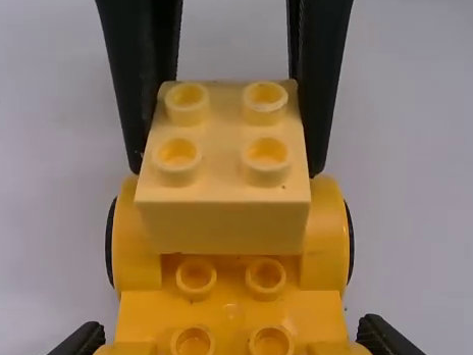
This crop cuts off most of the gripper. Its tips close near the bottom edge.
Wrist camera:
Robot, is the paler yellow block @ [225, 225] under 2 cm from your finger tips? no
